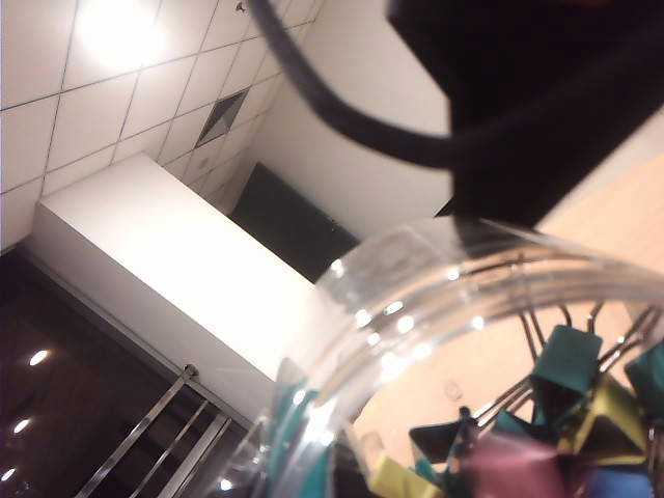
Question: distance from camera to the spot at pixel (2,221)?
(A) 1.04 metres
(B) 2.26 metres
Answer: B

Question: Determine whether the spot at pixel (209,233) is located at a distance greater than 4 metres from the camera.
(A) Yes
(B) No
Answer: B

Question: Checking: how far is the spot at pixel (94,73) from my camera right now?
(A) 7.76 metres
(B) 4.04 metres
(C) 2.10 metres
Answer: C

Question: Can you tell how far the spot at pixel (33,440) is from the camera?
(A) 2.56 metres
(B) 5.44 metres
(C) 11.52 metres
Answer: A

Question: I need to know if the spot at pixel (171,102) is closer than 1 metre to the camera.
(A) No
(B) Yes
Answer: A

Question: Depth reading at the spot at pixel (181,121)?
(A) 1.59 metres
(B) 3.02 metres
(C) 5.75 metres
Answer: B

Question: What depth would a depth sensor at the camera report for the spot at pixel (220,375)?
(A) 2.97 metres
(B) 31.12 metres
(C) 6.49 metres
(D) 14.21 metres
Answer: A

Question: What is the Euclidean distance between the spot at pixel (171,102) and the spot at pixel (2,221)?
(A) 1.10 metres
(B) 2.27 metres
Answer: A

